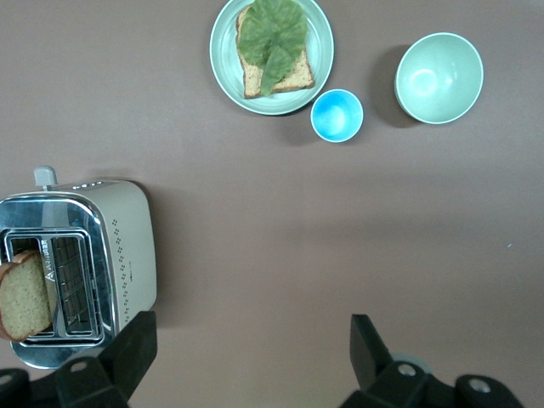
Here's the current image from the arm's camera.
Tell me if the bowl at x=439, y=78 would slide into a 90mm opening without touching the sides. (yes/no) no
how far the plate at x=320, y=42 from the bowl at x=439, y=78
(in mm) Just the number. 206
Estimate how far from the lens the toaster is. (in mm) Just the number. 420
